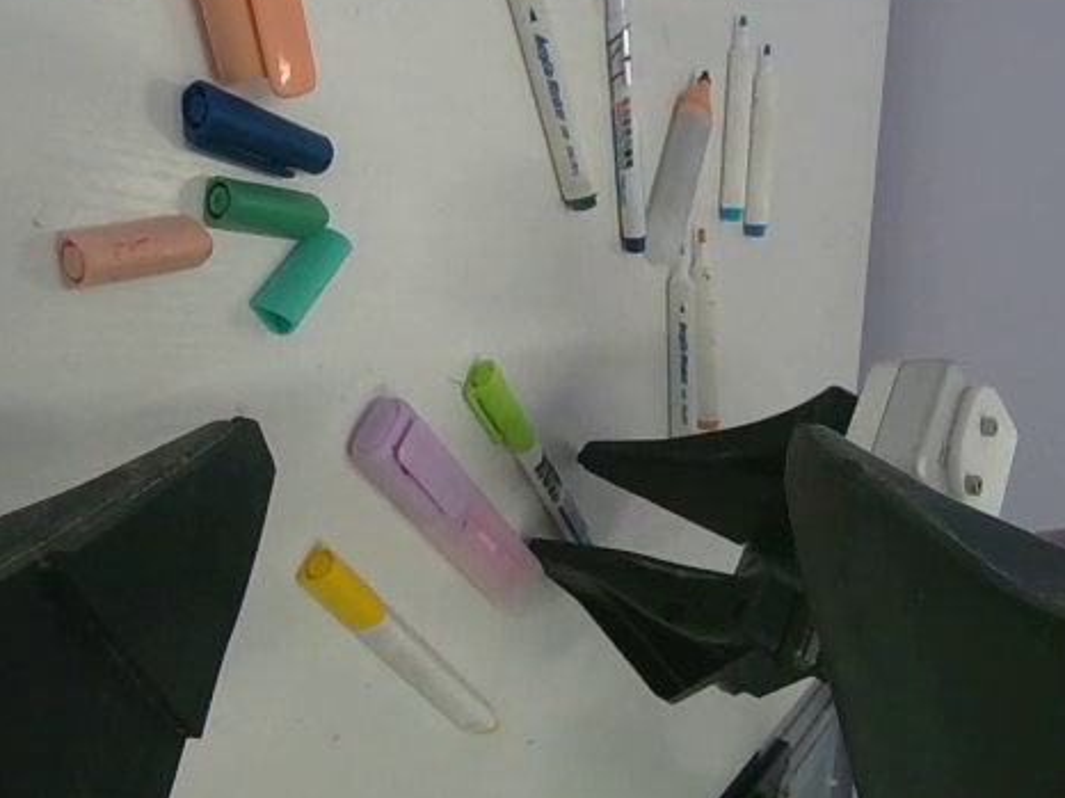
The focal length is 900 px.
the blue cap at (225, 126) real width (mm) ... 15
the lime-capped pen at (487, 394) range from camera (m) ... 0.311
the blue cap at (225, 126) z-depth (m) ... 0.207
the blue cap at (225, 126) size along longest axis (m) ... 0.038
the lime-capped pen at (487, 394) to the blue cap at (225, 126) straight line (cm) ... 13.6
